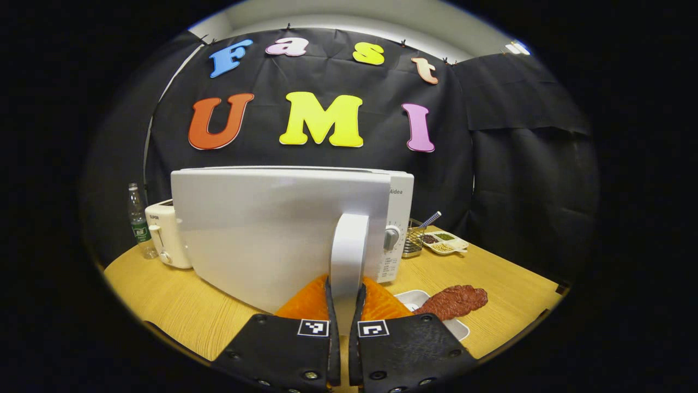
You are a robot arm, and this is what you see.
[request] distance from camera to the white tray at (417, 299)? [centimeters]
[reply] about 22.1cm
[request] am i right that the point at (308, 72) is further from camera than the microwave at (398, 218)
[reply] yep
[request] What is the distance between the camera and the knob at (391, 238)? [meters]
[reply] about 0.250m
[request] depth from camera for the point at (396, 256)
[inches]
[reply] about 10.6in
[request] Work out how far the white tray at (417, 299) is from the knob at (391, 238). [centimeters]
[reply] about 12.8cm
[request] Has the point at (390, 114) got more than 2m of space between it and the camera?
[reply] nope
